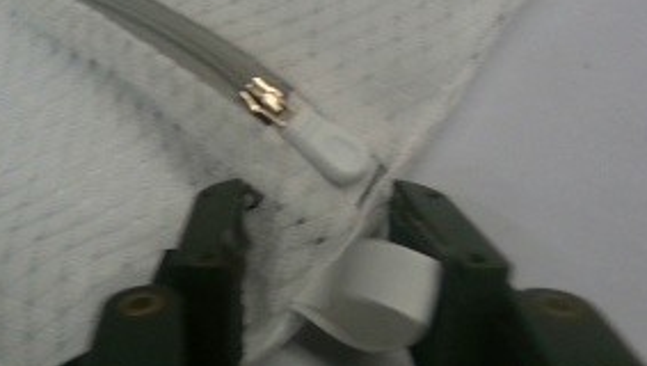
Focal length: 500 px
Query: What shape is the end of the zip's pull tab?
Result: The end of the pull tab is rounded.
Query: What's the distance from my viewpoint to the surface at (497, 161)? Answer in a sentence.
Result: In this image, the depth of the surface at (497, 161) is roughly 12.7 centimeters.
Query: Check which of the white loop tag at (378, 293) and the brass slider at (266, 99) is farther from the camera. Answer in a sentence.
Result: Comparing the white loop tag at (378, 293) with the brass slider at (266, 99), the object at greater depth is the brass slider.
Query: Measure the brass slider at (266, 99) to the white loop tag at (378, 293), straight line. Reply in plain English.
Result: Straight-line distance, the brass slider at (266, 99) to the white loop tag at (378, 293): 4.5 centimeters.
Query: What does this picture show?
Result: A dark two-fingered gripper is positioned around the edge of a white textured fabric item with a zip, next to a white loop on its edge.
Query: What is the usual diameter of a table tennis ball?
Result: A standard table tennis ball is 40 mm in diameter.
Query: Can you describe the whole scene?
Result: A white, dimpled fabric item with a grey zip fills the left and upper part of the view, and a plain pale surface lies to the right. Two dark gripper fingers reach in from the bottom, on either side of a white loop at the fabric's edge.
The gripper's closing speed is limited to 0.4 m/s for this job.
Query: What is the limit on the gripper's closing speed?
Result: The closing speed is limited to 0.4 m/s.
